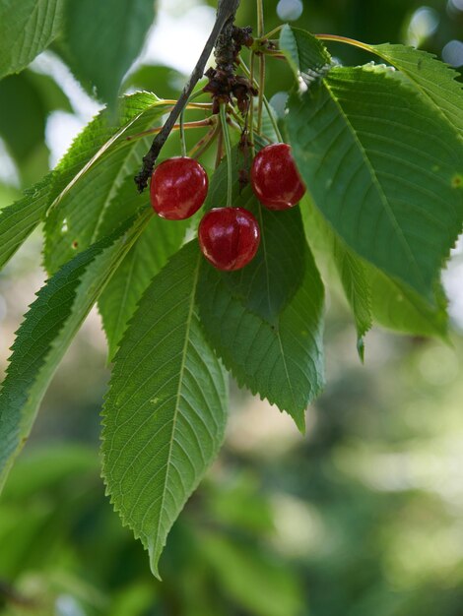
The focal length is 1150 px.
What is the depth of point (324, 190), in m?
0.310
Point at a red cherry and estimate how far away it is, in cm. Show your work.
Pixel: (277, 178)
Edge pixels: (269, 146), (284, 209)
Size in the image = √((284 − 269)² + (209 − 146)²) = 65 px
Real size ≈ 2.0 cm
Distance from the camera = focal length × real size ÷ size in the image = 1150 × 2.0 ÷ 65 = 35.4 cm
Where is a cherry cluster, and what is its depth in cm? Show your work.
Pixel: (227, 222)
Edge pixels: (156, 211), (303, 193)
Size in the image = √((303 − 156)² + (211 − 193)²) = 148 px
Real size ≈ 4.6 cm
Distance from the camera = focal length × real size ÷ size in the image = 1150 × 4.6 ÷ 148 = 35.7 cm
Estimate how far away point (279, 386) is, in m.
0.378
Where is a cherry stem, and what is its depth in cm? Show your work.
Pixel: (228, 154)
Edge pixels: (224, 104), (231, 207)
Size in the image = √((231 − 224)² + (207 − 104)²) = 103 px
Real size ≈ 3.2 cm
Distance from the camera = focal length × real size ÷ size in the image = 1150 × 3.2 ÷ 103 = 35.7 cm
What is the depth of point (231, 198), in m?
0.366
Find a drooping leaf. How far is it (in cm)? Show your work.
Pixel: (162, 407)
Edge pixels: (153, 570), (191, 242)
Size in the image = √((191 − 153)² + (570 − 242)²) = 330 px
Real size ≈ 11.0 cm
Distance from the camera = focal length × real size ÷ size in the image = 1150 × 11.0 ÷ 330 = 38.3 cm
